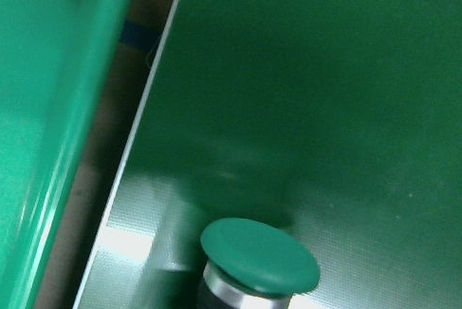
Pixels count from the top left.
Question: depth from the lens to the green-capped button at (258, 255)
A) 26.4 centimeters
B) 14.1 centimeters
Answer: B

